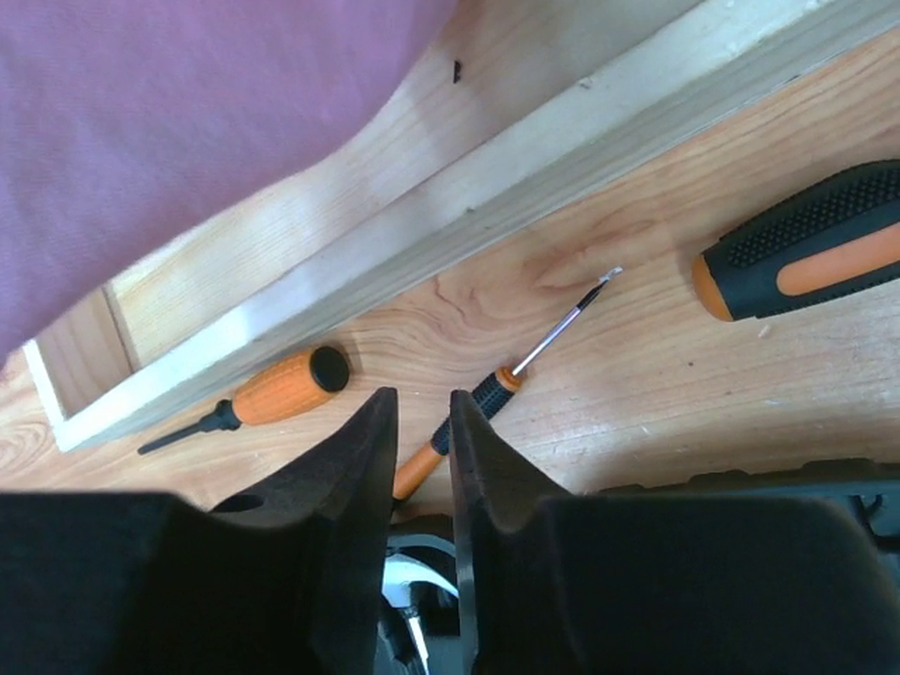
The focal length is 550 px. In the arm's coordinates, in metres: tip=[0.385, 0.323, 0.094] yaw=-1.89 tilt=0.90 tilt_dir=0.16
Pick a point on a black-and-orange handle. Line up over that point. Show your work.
Black-and-orange handle: pixel (826, 245)
Going straight down, the gripper lands at: (524, 368)
Error right in the picture ≈ 0.093 m
Error up in the picture ≈ 0.043 m
Picture right, in the arm's axes = (cos(yaw), sin(yaw)) = (cos(-1.89), sin(-1.89)) = (-0.314, -0.949)
Picture up, in the arm's axes = (-sin(yaw), cos(yaw)) = (0.949, -0.314)
Move = error right * picture right + error up * picture up = 0.093 * (-0.314, -0.949) + 0.043 * (0.949, -0.314) = (0.012, -0.102) m
Target = tip + move = (0.385, 0.323) + (0.012, -0.102) = (0.397, 0.221) m
Distance to move = sqrt(0.012^2 + (-0.102)^2) = 0.103 m
Lined up before moving (within 0.02 m)? 0.103 >= 0.02, so no
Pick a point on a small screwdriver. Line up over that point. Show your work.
Small screwdriver: pixel (296, 386)
Going straight down, the gripper lands at: (524, 368)
Error right in the picture ≈ -0.095 m
Error up in the picture ≈ -0.012 m
Picture right, in the arm's axes = (cos(yaw), sin(yaw)) = (cos(-1.89), sin(-1.89)) = (-0.314, -0.949)
Picture up, in the arm's axes = (-sin(yaw), cos(yaw)) = (0.949, -0.314)
Move = error right * picture right + error up * picture up = -0.095 * (-0.314, -0.949) + (-0.012) * (0.949, -0.314) = (0.018, 0.094) m
Target = tip + move = (0.385, 0.323) + (0.018, 0.094) = (0.403, 0.417) m
Distance to move = sqrt(0.018^2 + 0.094^2) = 0.096 m
Lined up before moving (within 0.02 m)? 0.096 >= 0.02, so no
